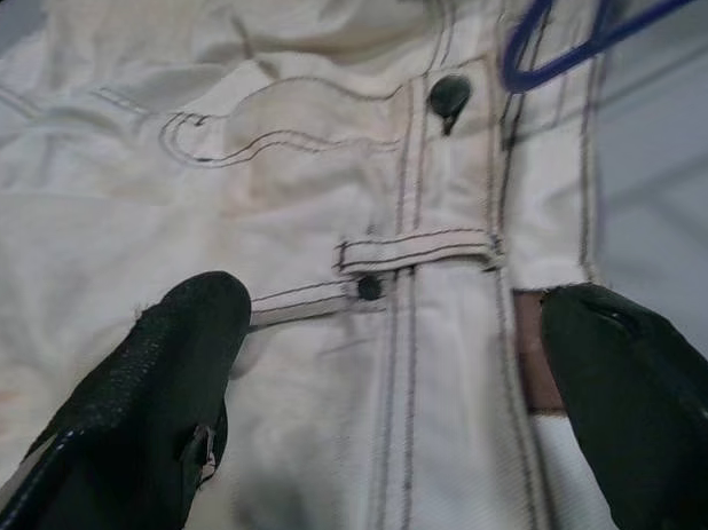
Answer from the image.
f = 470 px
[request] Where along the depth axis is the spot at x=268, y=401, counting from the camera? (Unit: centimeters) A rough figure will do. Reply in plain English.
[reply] Seen from the camera, the spot at x=268, y=401 lies at a depth of 13 centimetres.
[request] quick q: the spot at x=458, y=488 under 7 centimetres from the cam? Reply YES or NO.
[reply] NO
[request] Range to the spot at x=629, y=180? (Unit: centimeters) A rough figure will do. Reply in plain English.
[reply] The camera sees the spot at x=629, y=180 at a depth of 15 centimetres.
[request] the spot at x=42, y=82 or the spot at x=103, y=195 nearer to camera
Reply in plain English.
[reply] Between the spot at x=103, y=195 and the spot at x=42, y=82, the nearer to the camera turns out to be the spot at x=103, y=195.
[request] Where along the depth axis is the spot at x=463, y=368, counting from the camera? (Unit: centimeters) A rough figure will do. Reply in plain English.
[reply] The z-distance from the camera to the spot at x=463, y=368 is 12 centimetres.
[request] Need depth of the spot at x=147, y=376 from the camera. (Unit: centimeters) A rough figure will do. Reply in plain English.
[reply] The scene depth at the spot at x=147, y=376 is 6 centimetres.
